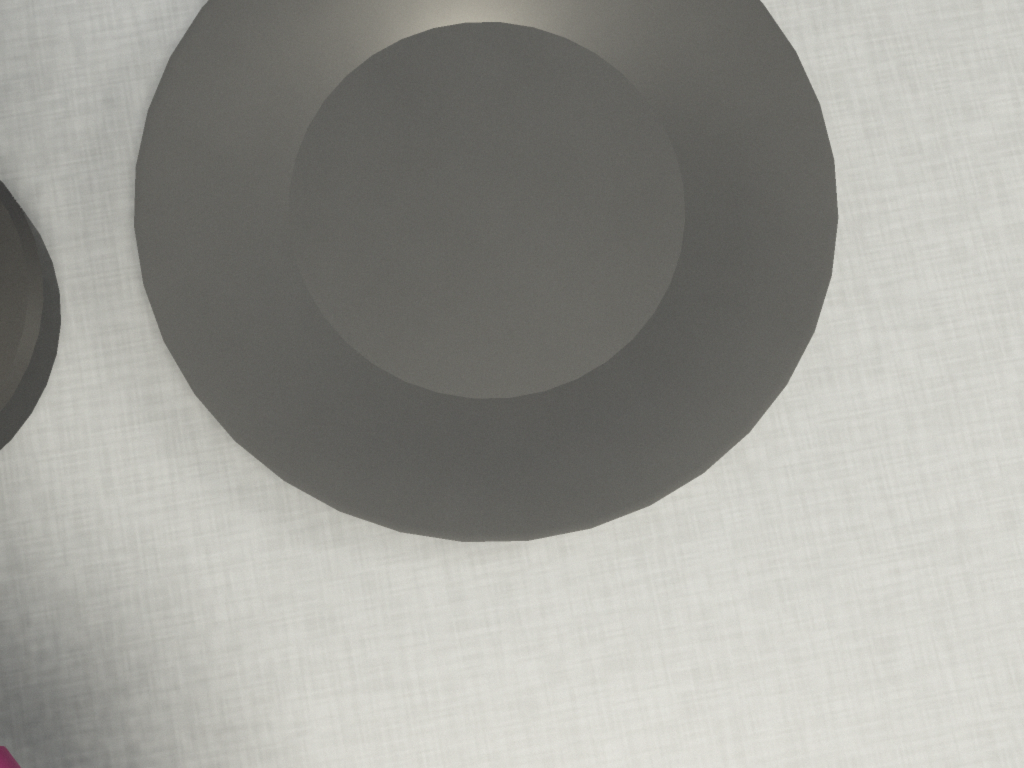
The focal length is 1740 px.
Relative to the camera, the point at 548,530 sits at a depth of 22.9 in.
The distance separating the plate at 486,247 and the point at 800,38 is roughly 5.6 in.
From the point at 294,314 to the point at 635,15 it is 6.5 in.
